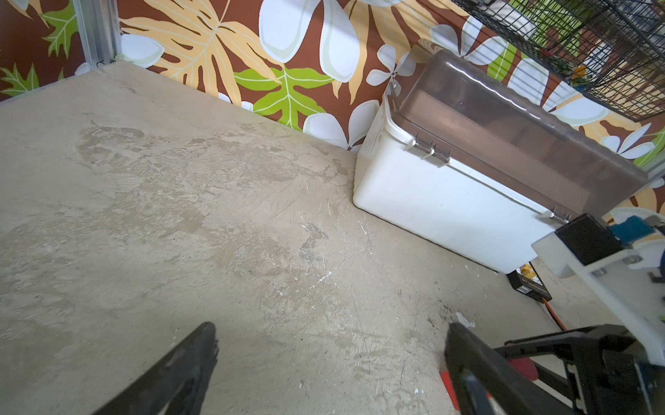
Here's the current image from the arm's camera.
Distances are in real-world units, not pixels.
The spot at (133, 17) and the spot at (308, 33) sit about 293 mm from each other.
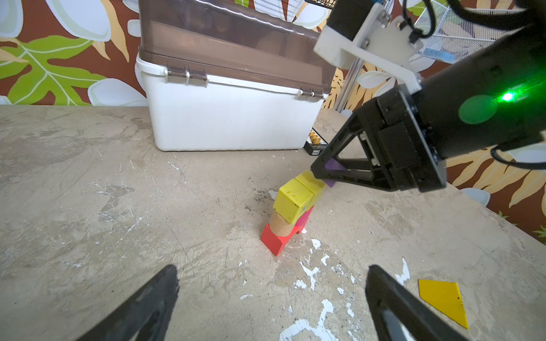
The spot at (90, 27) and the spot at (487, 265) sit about 815 mm from each other.
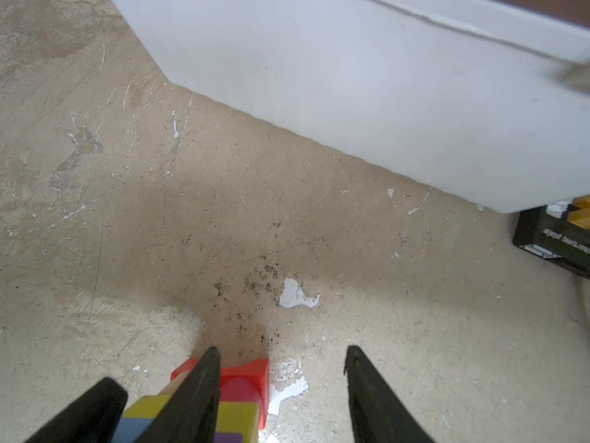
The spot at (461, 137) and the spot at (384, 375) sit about 155 mm from each other.
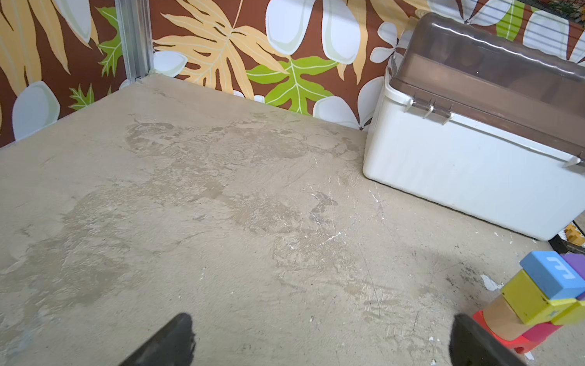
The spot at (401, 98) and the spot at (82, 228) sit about 358 mm from each other.
